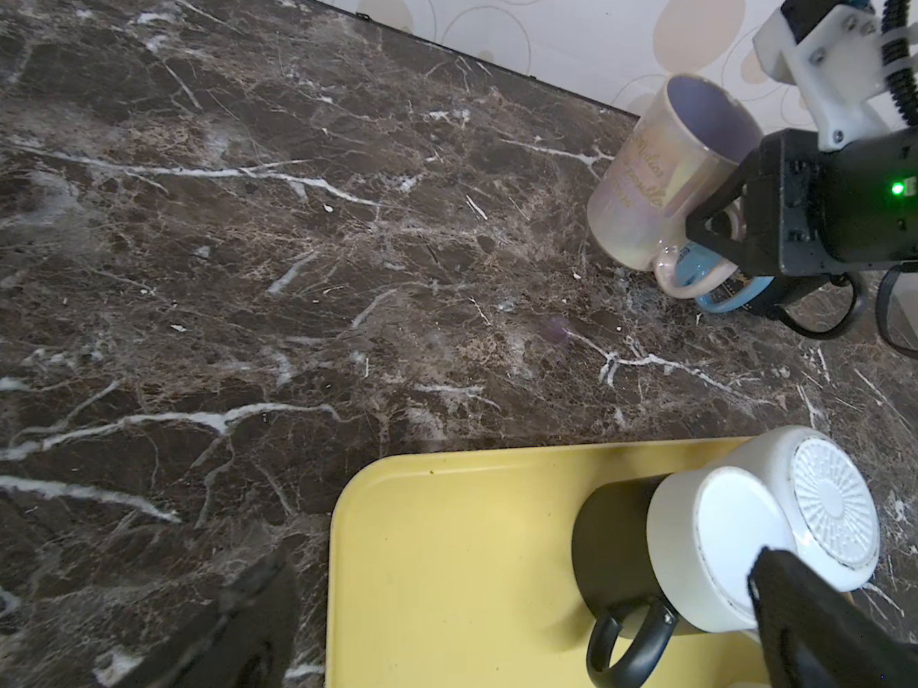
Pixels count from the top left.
Q1. Scanning the camera image from right to left, does the white mug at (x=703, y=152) show up later than the gripper?
A1. no

Q2. For the quickest grab of the white mug, should the gripper parked at the right or left edge of the picture be used?
A2. right

Q3. To push the black handle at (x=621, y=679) out of the shot without it ever being centred, should the camera turn left or right?
A3. left

